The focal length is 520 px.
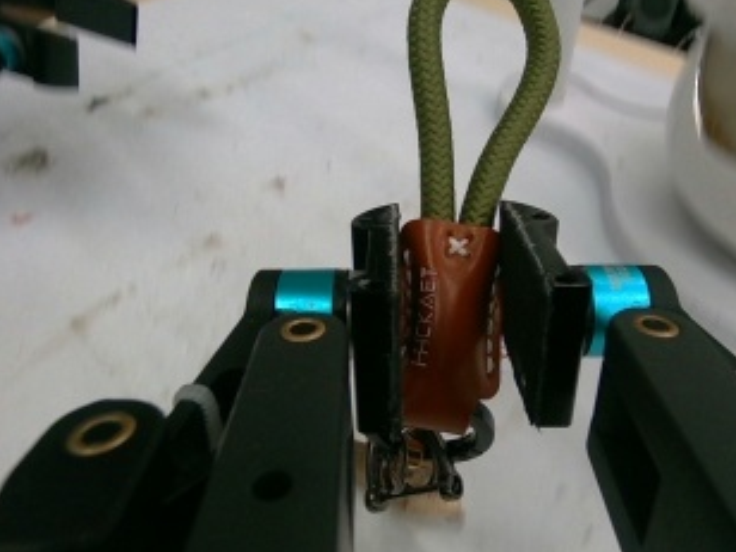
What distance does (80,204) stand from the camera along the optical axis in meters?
0.30

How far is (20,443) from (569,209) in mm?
260

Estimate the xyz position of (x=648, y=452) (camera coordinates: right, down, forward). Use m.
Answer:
(0.035, 0.022, 0.062)

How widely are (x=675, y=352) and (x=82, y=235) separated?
28.8 centimetres

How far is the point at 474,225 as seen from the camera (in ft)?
0.34

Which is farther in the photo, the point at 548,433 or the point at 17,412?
the point at 17,412

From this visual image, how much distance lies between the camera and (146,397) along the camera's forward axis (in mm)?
212

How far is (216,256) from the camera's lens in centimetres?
26.1

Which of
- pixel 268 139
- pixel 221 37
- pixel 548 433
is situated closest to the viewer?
pixel 548 433

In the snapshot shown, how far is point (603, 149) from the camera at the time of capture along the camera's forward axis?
268 mm

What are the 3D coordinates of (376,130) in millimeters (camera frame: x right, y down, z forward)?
(6, -90, 322)

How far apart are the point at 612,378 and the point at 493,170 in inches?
2.05

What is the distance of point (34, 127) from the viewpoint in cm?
35.7

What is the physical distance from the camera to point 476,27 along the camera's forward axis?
404mm

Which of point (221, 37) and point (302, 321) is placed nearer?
point (302, 321)

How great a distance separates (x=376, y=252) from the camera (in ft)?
0.31

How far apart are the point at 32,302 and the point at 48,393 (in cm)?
5.6

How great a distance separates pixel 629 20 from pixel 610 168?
4.764ft

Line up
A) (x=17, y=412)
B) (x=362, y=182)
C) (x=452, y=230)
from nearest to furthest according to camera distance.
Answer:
(x=452, y=230) → (x=17, y=412) → (x=362, y=182)

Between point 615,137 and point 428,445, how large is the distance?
221 millimetres

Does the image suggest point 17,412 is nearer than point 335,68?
Yes

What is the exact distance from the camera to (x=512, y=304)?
99mm

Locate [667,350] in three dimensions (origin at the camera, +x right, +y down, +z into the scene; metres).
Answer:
(0.039, 0.010, 0.065)
